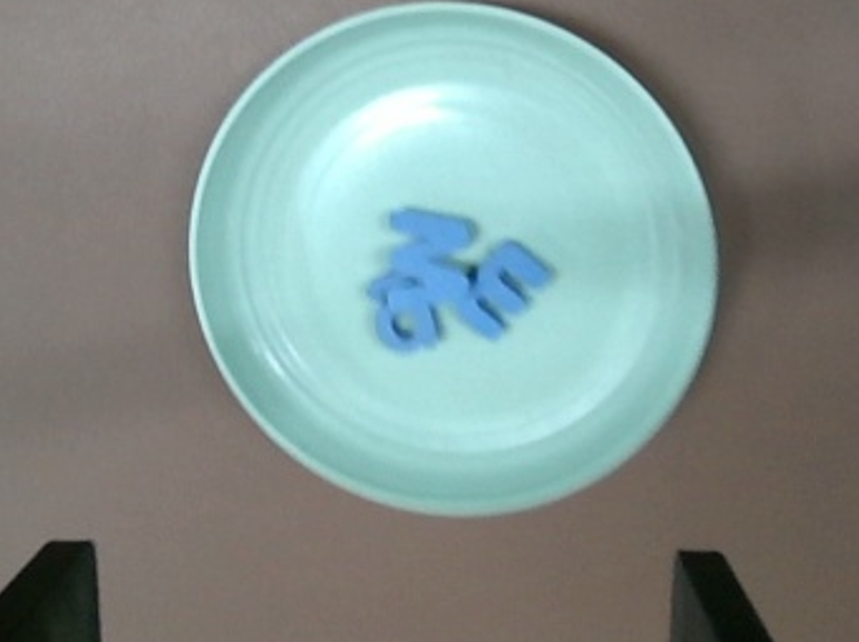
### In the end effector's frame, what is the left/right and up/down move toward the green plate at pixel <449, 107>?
Right by 1.0 centimeters, up by 9.0 centimeters.

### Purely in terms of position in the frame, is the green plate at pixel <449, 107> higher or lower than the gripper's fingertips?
Higher.

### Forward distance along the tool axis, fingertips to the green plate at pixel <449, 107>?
21.7 centimeters.

